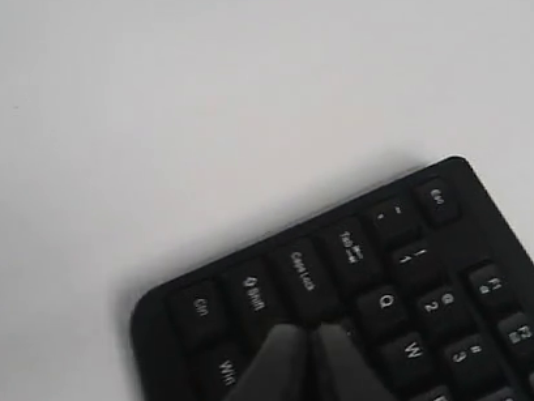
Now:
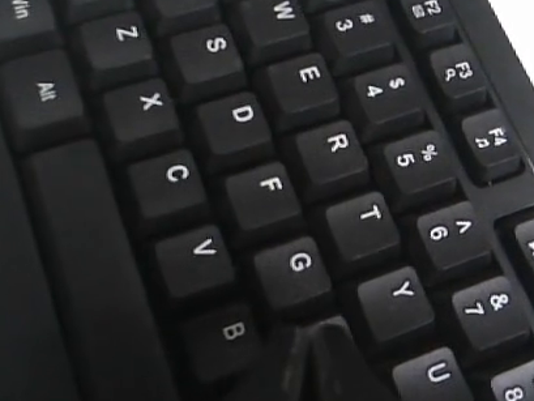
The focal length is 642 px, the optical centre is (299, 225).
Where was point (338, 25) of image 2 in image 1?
[457, 357]
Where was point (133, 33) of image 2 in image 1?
hidden
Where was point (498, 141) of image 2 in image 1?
out of view
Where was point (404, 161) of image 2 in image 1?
out of view
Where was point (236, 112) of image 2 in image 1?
out of view
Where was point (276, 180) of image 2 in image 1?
out of view
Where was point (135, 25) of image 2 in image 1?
hidden
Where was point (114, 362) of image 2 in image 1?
out of view
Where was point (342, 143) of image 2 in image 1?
out of view
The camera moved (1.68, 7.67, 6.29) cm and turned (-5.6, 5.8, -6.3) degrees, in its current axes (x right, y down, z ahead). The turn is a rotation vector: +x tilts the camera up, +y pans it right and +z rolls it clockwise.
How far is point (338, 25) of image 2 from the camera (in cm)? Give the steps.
Match in image 1: (457, 357)
Lens distortion: small
Corrected for the turn = (457, 357) rotated by (5.6, -5.8, 6.3) degrees = (376, 303)
Parallax in y = 303 − 25 = 278 px
Pixels from centre = 303 − 225 = 78 px
Depth = (focal length × move down − pixels from centre × move ahead) ÷ parallax = (642 × 7.67 − 78 × 6.29) ÷ 278 = (4924.14 − 490.62) ÷ 278 = 4433.52 ÷ 278 = 15.9 cm
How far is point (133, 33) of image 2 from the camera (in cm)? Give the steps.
Match in image 1: hidden, so can't triangulate
Depth ≈ 15.5 cm
